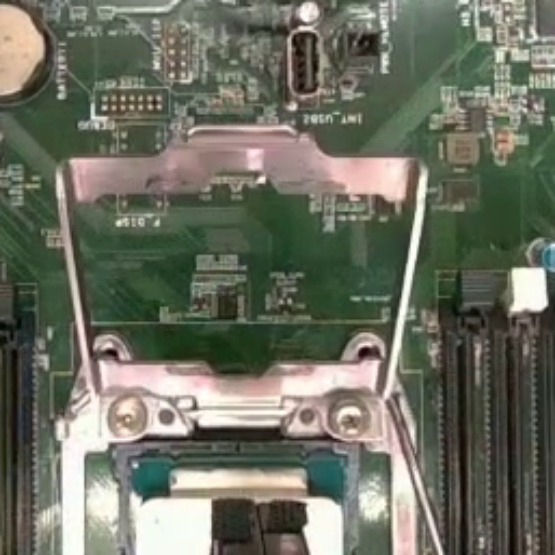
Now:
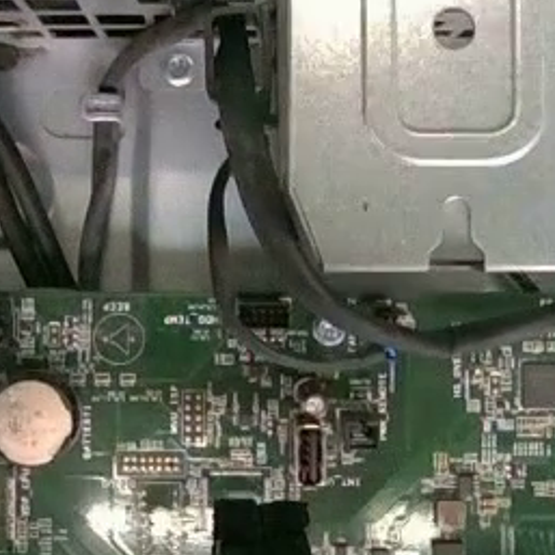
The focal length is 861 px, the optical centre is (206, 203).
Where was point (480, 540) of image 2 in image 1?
[496, 180]
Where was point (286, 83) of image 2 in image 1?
out of view
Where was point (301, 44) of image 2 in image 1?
out of view
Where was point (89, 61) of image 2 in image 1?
out of view
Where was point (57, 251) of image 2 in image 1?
out of view
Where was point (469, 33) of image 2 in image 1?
out of view
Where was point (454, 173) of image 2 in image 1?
out of view
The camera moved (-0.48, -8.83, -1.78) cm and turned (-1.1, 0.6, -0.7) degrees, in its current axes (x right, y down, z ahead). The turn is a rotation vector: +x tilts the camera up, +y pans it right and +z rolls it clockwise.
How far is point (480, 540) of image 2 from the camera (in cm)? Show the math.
In image 1: (496, 180)
Lens distortion: small
With the camera's turn undone = (496, 180) rotated by (1.1, -0.6, 0.7) degrees = (487, 167)
Parallax in y = 167 - 540 = -373 px
Pixels from centre = 167 - 203 = -36 px
Depth = (focal length * move down - pixels from centre * move ahead) / parallax = (861 * (-8.83) - (-36) * (-1.78)) / (-373) = (-7602.63 - 64.08) / (-373) = -7666.71 / (-373) = 20.6 cm
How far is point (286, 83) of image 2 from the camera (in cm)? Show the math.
In image 1: out of view, so can't triangulate
Estimated depth ≈ 12.8 cm
